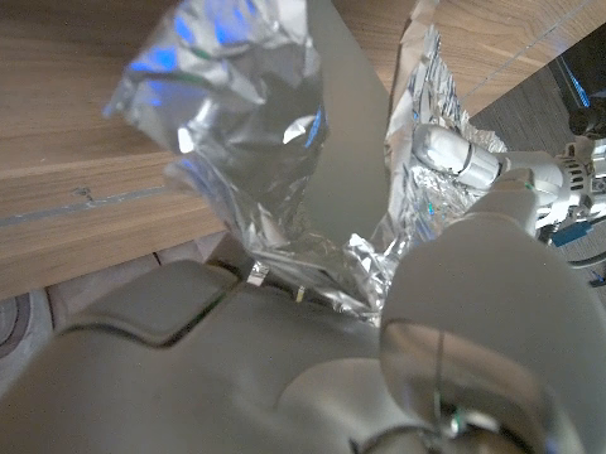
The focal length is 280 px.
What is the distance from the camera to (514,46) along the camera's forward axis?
41.6 cm

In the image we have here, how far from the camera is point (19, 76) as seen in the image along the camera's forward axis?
0.179 meters

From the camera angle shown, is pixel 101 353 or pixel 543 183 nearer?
pixel 101 353

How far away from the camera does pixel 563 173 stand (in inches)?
7.58

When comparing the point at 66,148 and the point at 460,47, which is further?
the point at 460,47

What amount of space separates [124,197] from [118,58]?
0.189 metres

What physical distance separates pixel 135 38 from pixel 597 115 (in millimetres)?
319

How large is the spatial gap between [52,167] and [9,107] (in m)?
0.069

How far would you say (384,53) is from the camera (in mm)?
296

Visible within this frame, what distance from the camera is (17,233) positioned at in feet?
1.060

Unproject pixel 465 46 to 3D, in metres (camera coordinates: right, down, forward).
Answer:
(0.214, -0.220, 0.352)

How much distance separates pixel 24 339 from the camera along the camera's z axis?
0.483m

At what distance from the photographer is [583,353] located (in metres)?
0.041

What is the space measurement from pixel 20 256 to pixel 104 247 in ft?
0.300

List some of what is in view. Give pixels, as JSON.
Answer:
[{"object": "foil", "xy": [232, 114]}]

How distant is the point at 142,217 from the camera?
41.4 cm

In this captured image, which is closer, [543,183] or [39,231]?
[543,183]

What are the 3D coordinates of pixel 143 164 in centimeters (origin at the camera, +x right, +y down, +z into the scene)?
(-15.4, -5.6, 30.2)
